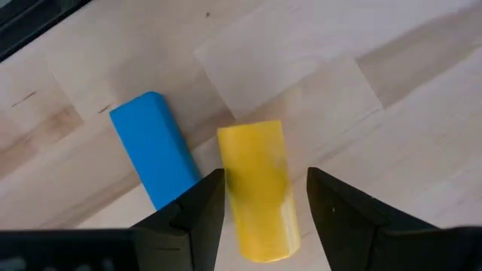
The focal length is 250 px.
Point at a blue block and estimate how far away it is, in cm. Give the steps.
Location: (143, 120)
Edges: (132, 161), (181, 137)
Apparent size = sqrt((181 - 132)^2 + (161 - 137)^2) = 55 px
True size ≈ 2.5 cm
Depth = focal length * true size / apparent size = 250 * 2.5 / 55 = 11.4 cm
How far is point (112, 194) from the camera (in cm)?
12.9
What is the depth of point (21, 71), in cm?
12.5
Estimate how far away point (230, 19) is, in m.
0.125
